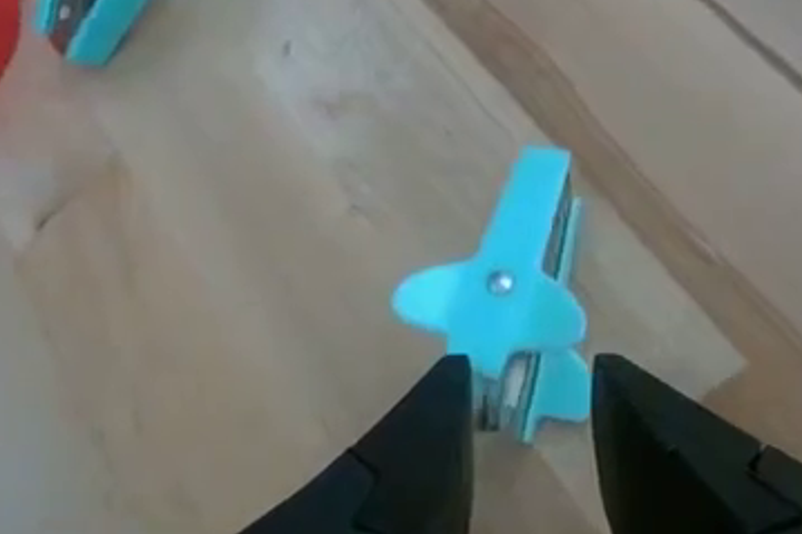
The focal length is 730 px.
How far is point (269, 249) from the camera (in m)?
0.175
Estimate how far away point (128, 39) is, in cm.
20.3
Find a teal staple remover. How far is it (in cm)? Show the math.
Position in the image: (512, 311)
Endpoints: (391, 301), (572, 291)
Size in pixels = √((572 − 391)² + (301 − 291)²) = 181 px
Actual size ≈ 3.7 cm
Distance from the camera = focal length × actual size ÷ size in pixels = 730 × 3.7 ÷ 181 = 14.9 cm
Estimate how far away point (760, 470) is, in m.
0.070
